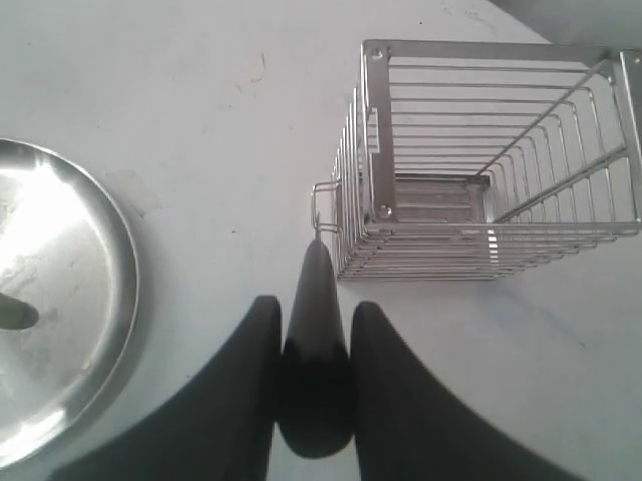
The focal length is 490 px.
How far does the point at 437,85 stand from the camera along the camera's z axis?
50.5 cm

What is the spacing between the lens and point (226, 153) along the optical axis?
0.464 metres

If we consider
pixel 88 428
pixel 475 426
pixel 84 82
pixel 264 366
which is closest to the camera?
pixel 475 426

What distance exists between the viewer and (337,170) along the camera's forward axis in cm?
46.6

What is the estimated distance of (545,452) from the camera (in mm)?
411

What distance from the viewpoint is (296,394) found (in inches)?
3.85

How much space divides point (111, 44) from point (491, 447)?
1.709 feet

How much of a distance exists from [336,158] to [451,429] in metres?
0.415

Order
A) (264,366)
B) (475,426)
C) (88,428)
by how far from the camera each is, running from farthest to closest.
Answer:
(88,428) > (264,366) > (475,426)

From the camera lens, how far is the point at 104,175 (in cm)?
44.6

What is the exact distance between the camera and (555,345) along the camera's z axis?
1.441 feet

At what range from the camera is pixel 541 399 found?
1.388 feet

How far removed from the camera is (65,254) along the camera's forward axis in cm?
41.8

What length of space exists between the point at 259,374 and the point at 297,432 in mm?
19

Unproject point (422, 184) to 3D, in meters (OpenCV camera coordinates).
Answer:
(0.097, -0.031, 0.466)

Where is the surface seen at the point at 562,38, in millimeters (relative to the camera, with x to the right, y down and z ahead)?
(279, -207, 575)

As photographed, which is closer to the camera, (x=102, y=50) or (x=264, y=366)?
(x=264, y=366)

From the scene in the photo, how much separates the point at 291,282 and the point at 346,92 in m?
0.200

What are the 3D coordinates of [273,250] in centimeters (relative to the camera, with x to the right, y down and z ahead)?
(-4.1, 2.9, 44.0)

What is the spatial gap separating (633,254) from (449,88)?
9.31 inches

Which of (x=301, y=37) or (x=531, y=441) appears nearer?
(x=531, y=441)

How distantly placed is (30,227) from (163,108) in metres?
0.156
